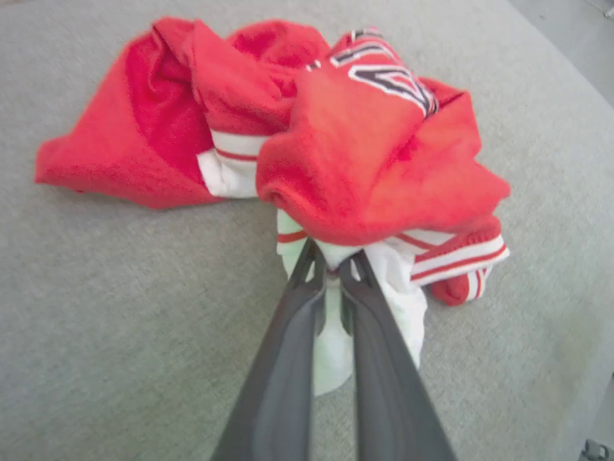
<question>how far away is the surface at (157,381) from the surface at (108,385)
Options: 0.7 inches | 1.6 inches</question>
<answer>0.7 inches</answer>
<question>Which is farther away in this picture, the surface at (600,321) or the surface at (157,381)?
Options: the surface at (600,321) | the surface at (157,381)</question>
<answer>the surface at (600,321)</answer>
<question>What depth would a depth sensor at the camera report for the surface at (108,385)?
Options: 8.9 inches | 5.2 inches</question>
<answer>5.2 inches</answer>
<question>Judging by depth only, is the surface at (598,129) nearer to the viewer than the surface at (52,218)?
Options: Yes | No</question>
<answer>No</answer>
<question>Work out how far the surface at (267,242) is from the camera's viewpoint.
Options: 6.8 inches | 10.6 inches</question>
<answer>6.8 inches</answer>
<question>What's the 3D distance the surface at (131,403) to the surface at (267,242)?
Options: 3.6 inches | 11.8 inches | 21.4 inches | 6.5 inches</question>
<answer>3.6 inches</answer>
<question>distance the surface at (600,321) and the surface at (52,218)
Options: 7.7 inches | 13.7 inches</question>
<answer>13.7 inches</answer>
